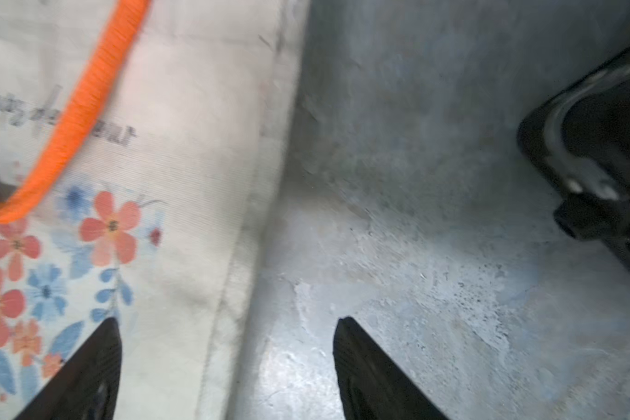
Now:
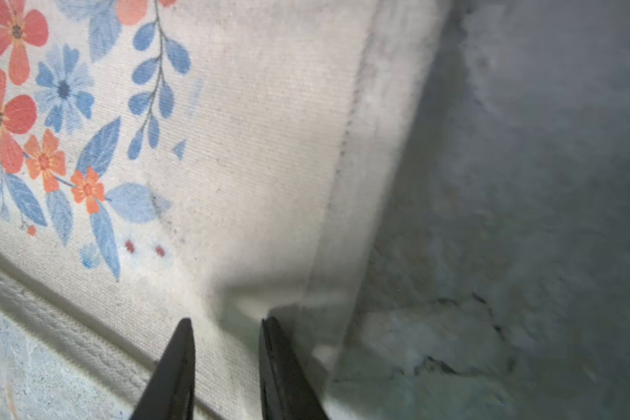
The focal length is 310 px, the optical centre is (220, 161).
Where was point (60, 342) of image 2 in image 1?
out of view
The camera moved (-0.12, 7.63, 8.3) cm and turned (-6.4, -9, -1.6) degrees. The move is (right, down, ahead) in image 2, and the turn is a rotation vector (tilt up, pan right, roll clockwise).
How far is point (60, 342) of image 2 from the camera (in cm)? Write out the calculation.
Match in image 1: out of view, so can't triangulate
Depth ≈ 13.1 cm
